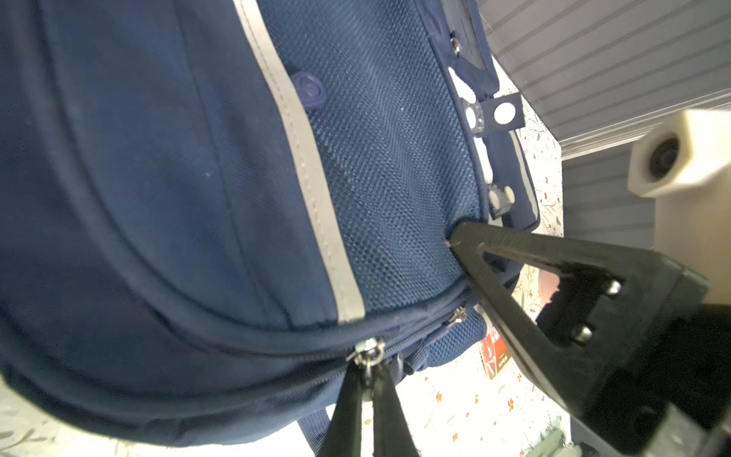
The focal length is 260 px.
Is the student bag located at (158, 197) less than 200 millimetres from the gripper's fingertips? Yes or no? Yes
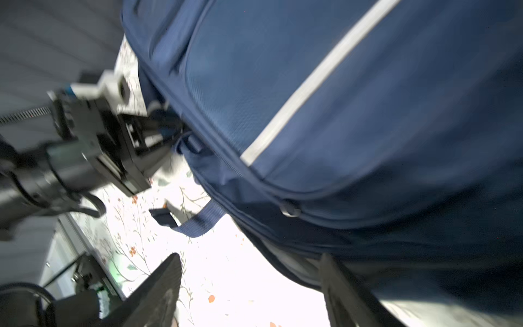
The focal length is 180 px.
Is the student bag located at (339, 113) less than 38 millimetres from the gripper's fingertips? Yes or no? No
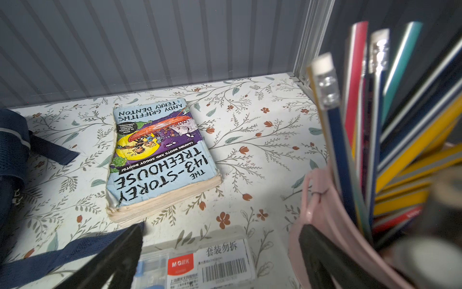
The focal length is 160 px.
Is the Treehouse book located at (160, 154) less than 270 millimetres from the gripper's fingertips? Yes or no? Yes
